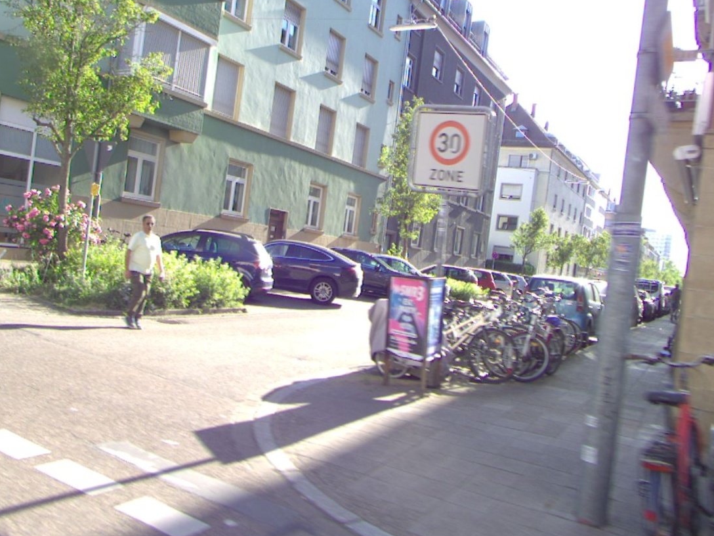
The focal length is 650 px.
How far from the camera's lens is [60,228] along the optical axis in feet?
43.0

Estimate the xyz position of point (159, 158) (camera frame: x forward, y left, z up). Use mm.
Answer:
(20143, 6308, 3340)

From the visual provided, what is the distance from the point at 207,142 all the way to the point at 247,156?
2.27 m

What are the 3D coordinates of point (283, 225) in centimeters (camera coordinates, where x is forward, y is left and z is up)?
(2667, 310, 170)

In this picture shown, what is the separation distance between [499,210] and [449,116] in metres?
62.2

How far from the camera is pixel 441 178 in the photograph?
7.40m

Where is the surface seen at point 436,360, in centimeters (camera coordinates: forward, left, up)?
(757, -90, -103)

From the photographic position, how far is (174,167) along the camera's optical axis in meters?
20.5

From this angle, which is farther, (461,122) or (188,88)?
(188,88)

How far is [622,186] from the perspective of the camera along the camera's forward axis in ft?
13.8

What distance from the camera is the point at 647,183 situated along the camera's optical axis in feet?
13.7

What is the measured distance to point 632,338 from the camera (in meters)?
4.21

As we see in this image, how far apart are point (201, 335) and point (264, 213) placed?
15.5m

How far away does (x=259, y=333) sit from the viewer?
1119 centimetres

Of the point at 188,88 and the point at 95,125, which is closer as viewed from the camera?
the point at 95,125

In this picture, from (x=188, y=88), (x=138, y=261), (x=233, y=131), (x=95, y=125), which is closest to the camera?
(x=138, y=261)

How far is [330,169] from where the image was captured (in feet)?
95.6

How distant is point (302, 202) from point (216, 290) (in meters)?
14.5

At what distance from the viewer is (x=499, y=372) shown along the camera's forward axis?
8573 millimetres

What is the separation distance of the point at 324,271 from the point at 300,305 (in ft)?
4.40

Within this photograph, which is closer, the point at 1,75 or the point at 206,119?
the point at 1,75

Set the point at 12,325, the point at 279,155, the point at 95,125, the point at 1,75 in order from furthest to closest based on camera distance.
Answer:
1. the point at 279,155
2. the point at 1,75
3. the point at 95,125
4. the point at 12,325

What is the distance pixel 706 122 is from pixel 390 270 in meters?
17.1
